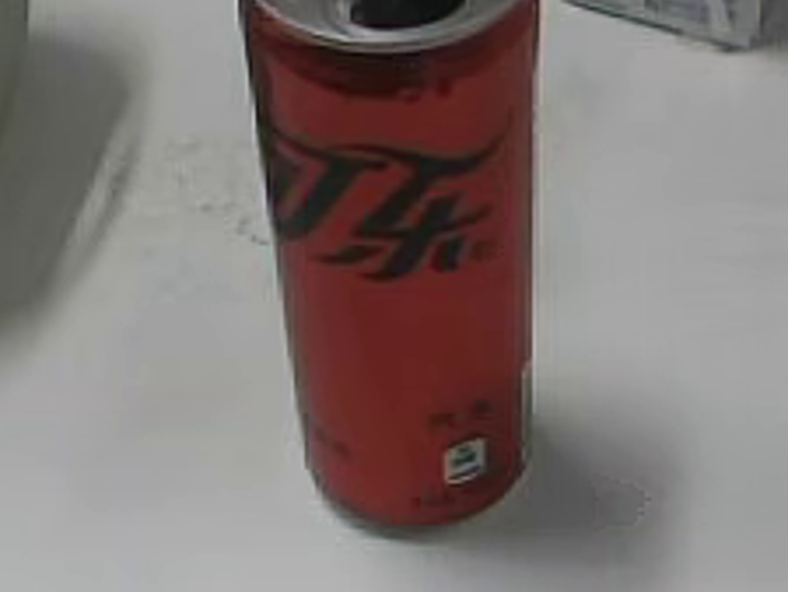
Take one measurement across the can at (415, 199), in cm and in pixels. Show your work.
Real span ≈ 5.6 cm
Edge pixels: (267, 199), (530, 199)
Span in pixels = 530 - 267 = 263 px
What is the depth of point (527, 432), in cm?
43.2
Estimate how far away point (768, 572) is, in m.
0.411
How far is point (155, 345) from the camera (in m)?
0.470
